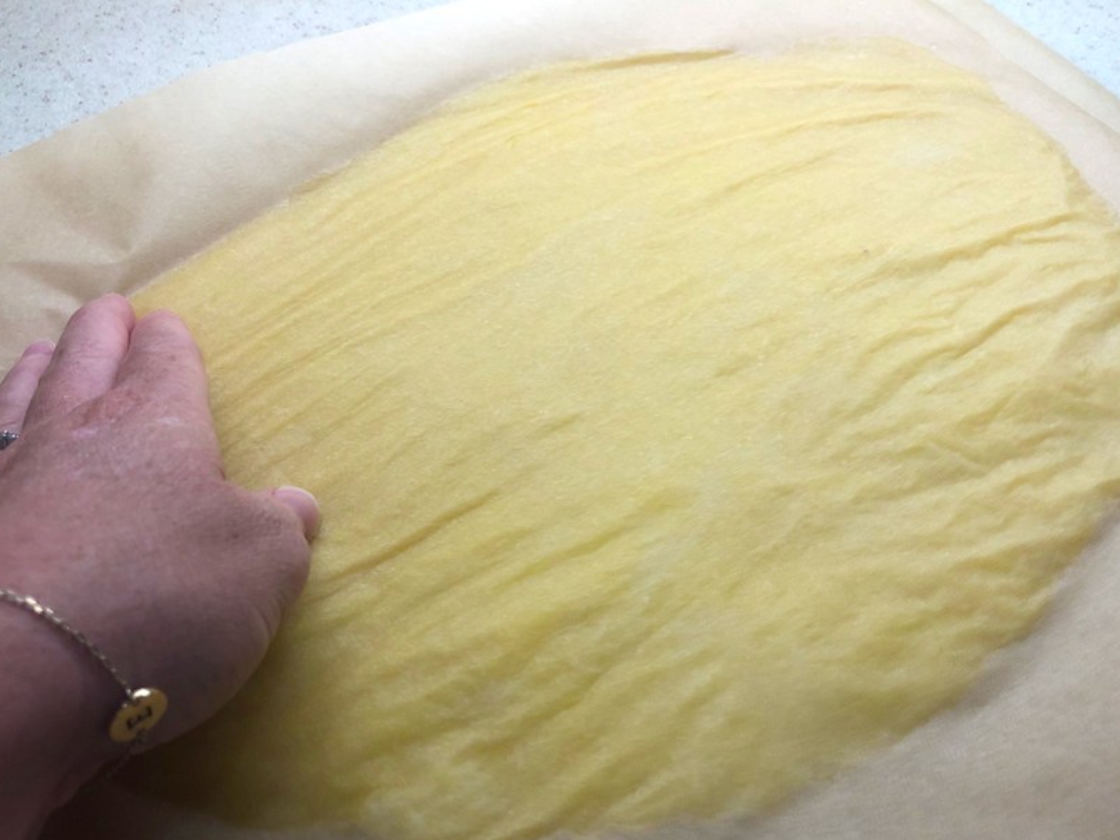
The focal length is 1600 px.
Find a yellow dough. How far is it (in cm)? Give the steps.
Location: (659, 440)
Edges: (136, 774), (1113, 220)
Apparent span = sqrt((1113 - 136)**2 + (774 - 220)**2) = 1123 px
Physical span ~ 29.5 cm
Depth = focal length * physical span / apparent span = 1600 * 29.5 / 1123 = 42.0 cm
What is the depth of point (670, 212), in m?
0.46
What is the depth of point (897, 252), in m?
0.44
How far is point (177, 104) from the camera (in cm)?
52.4
